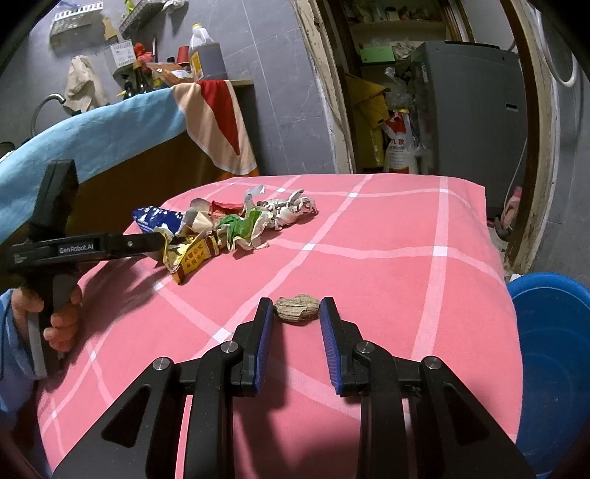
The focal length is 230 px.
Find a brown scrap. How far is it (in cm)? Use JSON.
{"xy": [297, 308], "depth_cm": 12.2}
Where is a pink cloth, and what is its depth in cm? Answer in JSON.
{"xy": [387, 265], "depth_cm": 13.8}
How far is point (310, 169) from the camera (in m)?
0.71
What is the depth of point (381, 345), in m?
0.09
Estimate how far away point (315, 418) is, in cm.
7.6
